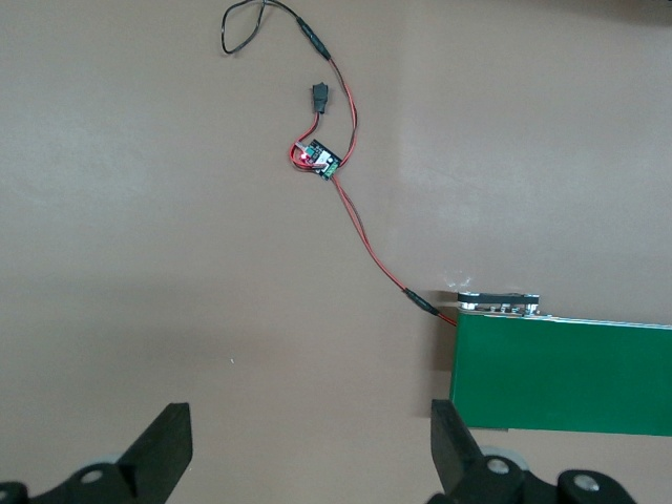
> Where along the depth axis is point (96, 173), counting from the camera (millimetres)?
551 mm
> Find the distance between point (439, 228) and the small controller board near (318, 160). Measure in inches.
7.7 in
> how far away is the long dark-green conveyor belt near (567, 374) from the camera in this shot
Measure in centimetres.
53.3 cm
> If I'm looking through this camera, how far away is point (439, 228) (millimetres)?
581 mm
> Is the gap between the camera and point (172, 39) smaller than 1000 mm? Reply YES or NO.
YES
